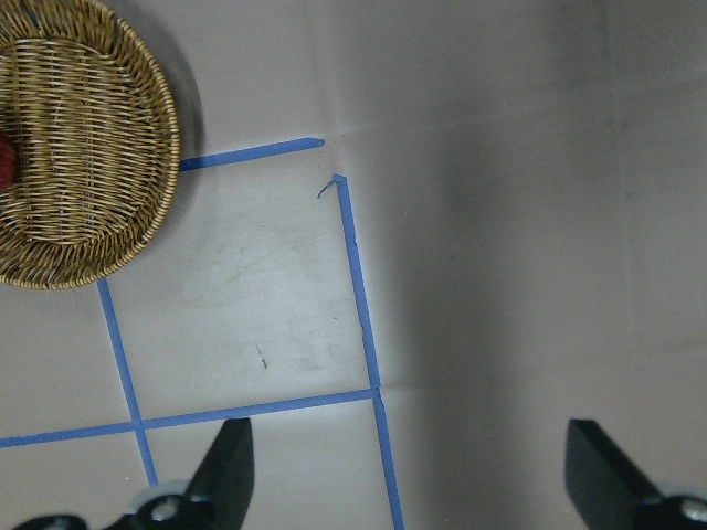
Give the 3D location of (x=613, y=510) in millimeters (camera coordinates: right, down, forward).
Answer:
(54, 53, 110)

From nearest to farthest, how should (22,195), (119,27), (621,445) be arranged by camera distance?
(119,27), (22,195), (621,445)

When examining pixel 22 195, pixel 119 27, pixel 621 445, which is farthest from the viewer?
pixel 621 445

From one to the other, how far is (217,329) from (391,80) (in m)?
0.278

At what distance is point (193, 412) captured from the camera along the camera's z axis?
0.511m

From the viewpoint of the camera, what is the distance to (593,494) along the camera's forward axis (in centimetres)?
12.0

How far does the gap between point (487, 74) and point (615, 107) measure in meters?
0.111

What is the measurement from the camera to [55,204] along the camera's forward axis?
46.8cm

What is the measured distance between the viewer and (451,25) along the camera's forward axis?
42.6 cm

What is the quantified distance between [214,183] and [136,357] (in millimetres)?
188

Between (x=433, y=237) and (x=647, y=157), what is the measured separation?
7.65 inches

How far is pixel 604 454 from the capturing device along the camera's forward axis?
0.117 meters

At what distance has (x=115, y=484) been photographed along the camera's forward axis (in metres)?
0.532

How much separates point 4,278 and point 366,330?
321mm

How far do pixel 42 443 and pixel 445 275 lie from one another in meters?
0.442

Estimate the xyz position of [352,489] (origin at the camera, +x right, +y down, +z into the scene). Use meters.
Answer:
(-0.010, 0.228, 0.521)

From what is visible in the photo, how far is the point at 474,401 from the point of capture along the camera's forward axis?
1.624ft

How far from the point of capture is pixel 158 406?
1.676 ft

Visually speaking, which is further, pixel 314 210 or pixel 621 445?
pixel 621 445

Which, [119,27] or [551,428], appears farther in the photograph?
[551,428]

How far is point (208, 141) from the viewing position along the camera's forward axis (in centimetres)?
45.6

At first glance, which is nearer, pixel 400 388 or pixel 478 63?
pixel 478 63

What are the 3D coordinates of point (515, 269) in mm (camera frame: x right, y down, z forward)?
(137, 5, 467)
